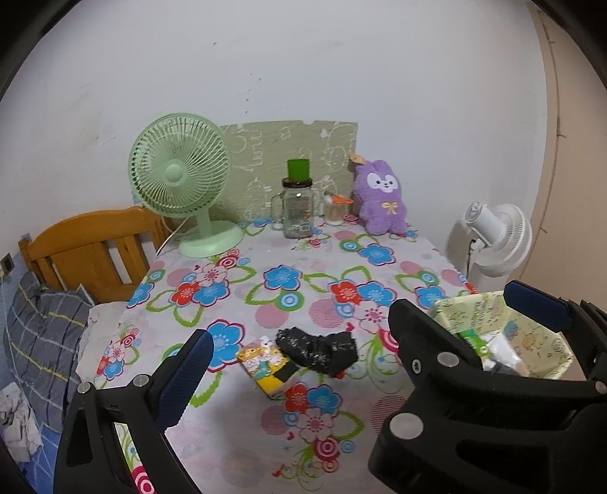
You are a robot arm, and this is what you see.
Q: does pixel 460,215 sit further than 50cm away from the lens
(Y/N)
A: Y
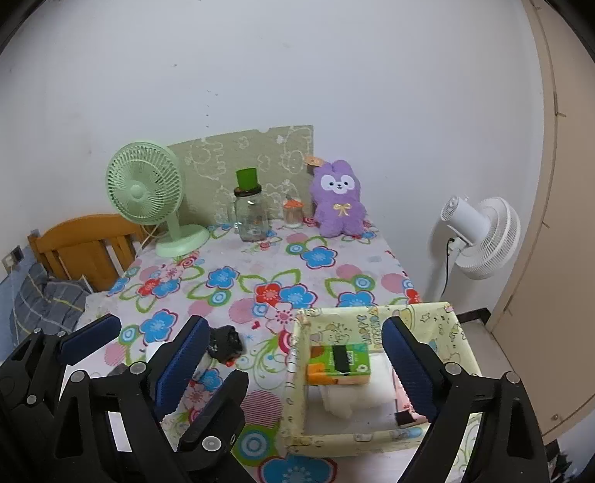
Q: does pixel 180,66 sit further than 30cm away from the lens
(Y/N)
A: Y
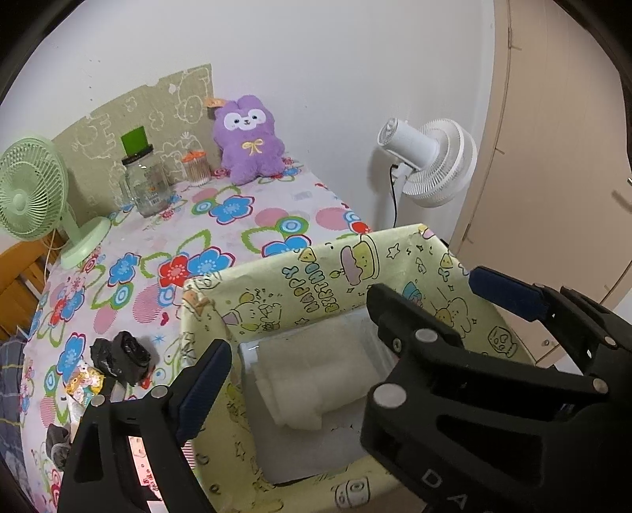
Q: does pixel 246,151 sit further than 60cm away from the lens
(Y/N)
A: N
